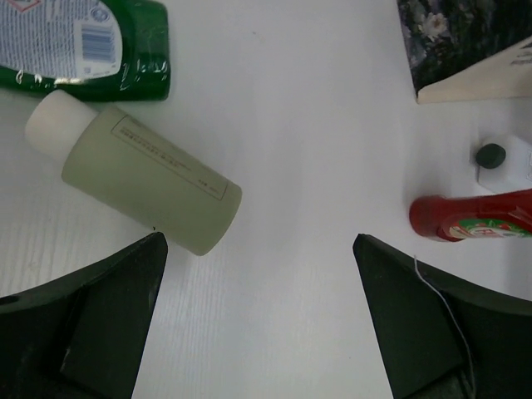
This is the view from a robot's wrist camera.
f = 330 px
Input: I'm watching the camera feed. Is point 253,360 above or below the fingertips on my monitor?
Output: In the photo, point 253,360 is below the fingertips.
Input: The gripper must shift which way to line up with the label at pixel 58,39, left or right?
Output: From the hand's current position, the label at pixel 58,39 is to the left.
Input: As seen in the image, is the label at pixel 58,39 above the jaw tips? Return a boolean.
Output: True.
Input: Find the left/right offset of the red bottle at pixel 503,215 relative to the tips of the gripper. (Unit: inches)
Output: Lining my fingers up with the red bottle at pixel 503,215 takes a sideways move of 9.5 inches right.
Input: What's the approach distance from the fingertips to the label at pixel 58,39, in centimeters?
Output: Moving straight along its axis, the tool tip reaches the level of the label at pixel 58,39 after 16.0 centimeters.
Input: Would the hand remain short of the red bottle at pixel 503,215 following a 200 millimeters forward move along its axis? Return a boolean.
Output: false
